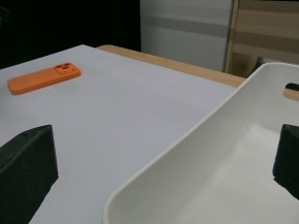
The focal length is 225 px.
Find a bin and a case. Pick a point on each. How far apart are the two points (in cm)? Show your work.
Bin: at (194, 164), depth ~ 19.9 cm
Case: at (45, 79), depth ~ 48.1 cm
Gap across the image ~ 28.6 cm
Depth gap = 48.1 - 19.9 = 28.2 cm
Total distance = sqrt(gap across the image**2 + depth gap**2) = sqrt(28.6**2 + 28.2**2) = 40.2 cm
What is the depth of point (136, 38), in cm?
164.1
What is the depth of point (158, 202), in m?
0.170
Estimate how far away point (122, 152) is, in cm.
29.5
